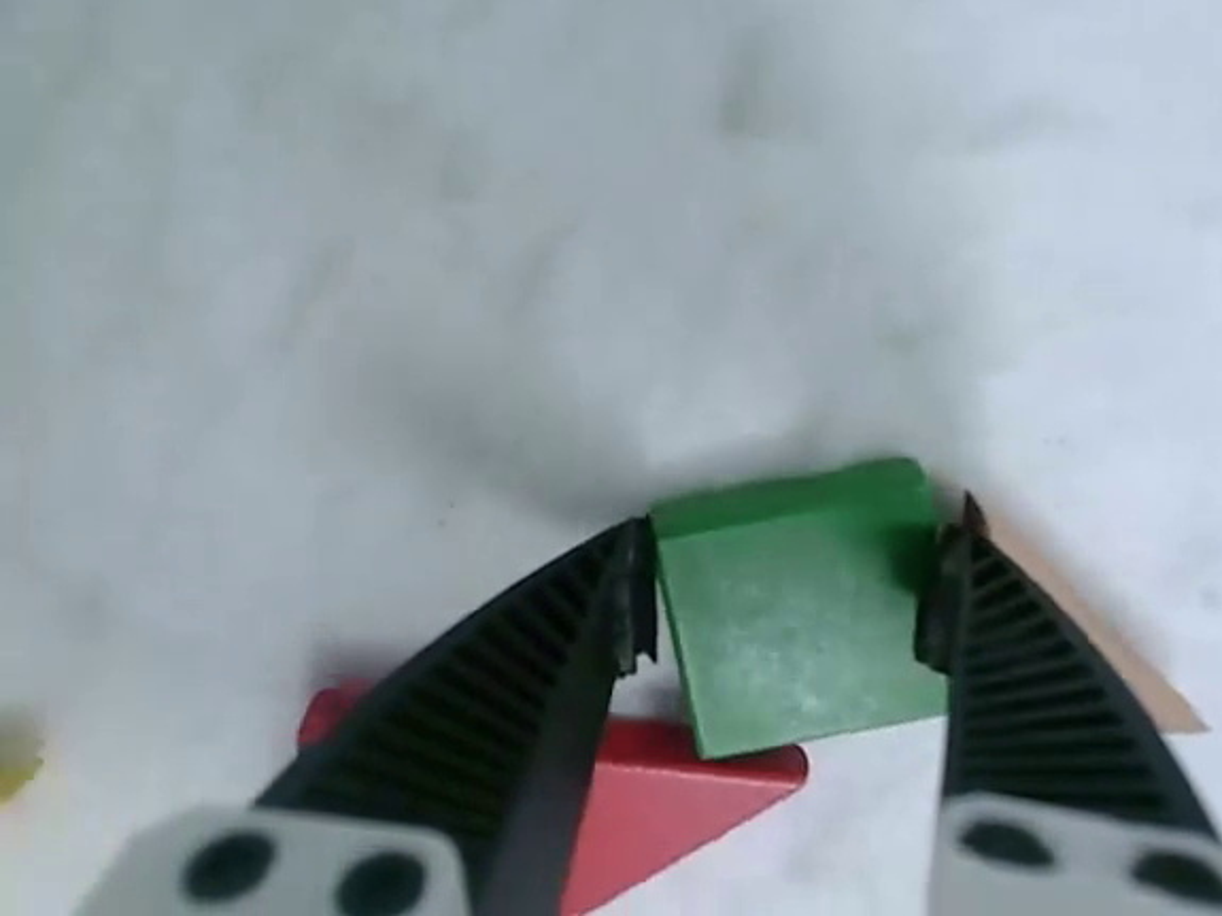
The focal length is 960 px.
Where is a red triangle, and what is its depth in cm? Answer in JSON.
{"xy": [662, 785], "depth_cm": 12.3}
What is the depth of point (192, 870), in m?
0.07
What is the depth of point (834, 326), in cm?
11.0
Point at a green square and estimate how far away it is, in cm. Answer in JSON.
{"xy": [800, 630], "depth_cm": 11.7}
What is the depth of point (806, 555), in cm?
11.4
